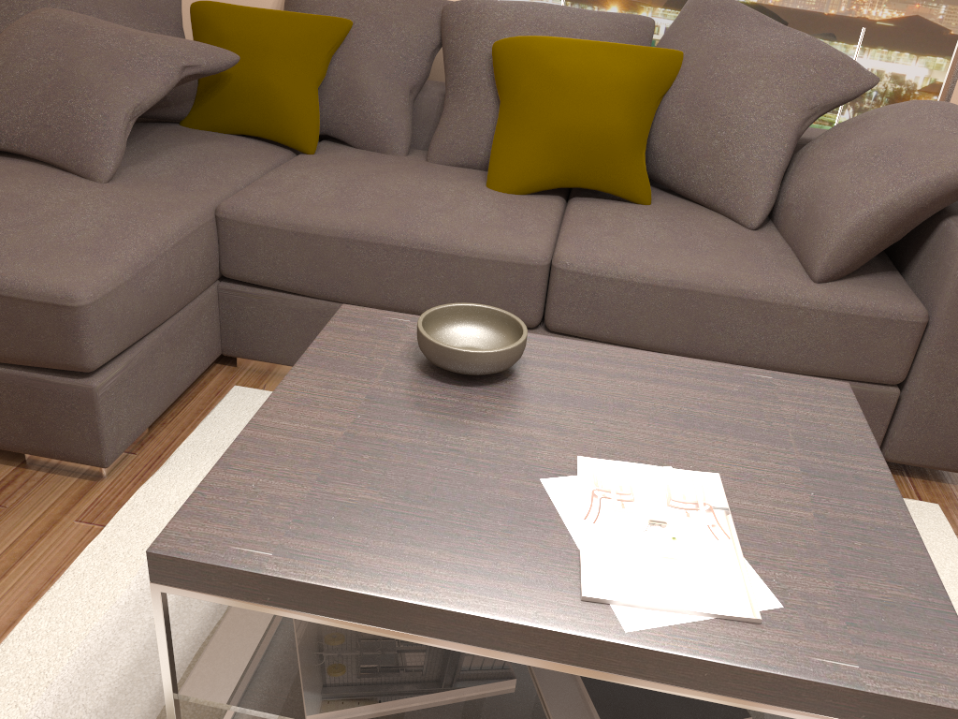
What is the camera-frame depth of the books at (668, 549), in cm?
125.6
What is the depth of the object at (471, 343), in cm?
166.2
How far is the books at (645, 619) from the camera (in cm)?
124.6
